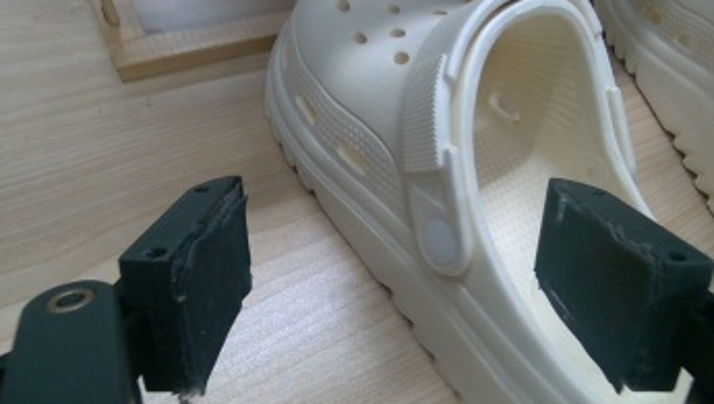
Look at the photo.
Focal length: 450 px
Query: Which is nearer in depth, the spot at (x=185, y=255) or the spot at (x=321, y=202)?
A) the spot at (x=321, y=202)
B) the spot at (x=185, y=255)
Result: B
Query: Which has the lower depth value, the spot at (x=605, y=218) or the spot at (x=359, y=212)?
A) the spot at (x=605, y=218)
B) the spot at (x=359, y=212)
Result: A
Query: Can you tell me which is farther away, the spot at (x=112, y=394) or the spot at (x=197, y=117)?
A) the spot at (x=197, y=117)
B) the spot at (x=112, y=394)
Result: A
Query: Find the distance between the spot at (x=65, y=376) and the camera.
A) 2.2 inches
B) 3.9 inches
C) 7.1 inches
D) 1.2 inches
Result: A
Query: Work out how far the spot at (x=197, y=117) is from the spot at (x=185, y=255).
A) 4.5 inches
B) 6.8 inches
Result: B
